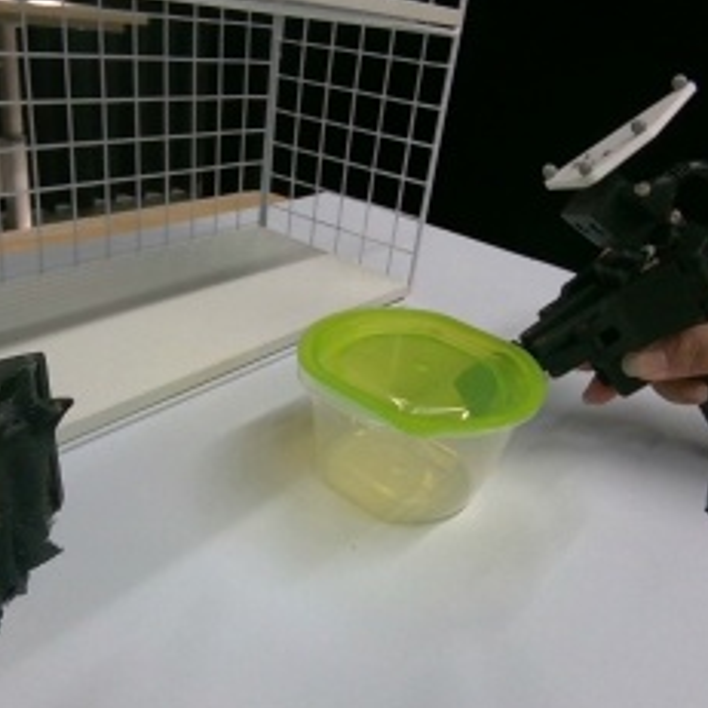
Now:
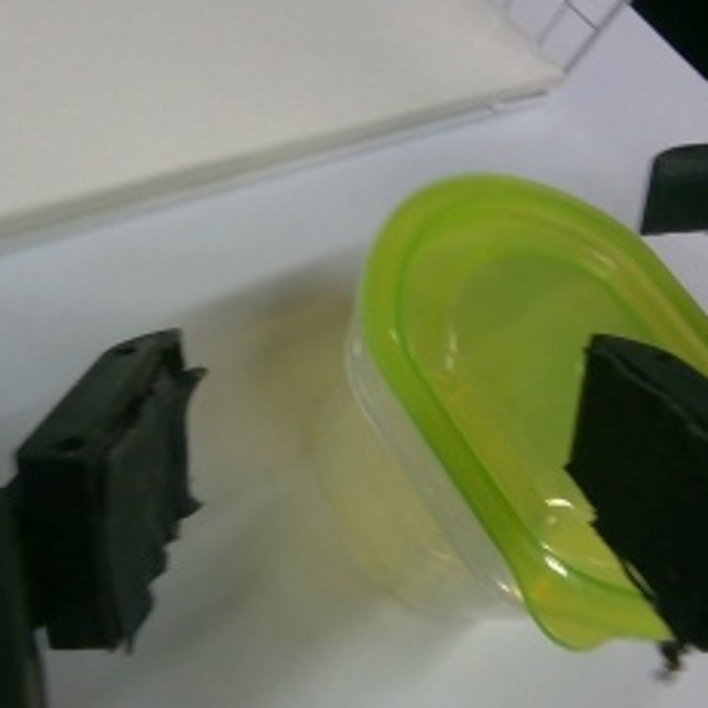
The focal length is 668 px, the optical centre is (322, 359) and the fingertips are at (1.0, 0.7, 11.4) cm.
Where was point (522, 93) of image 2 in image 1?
[381, 302]
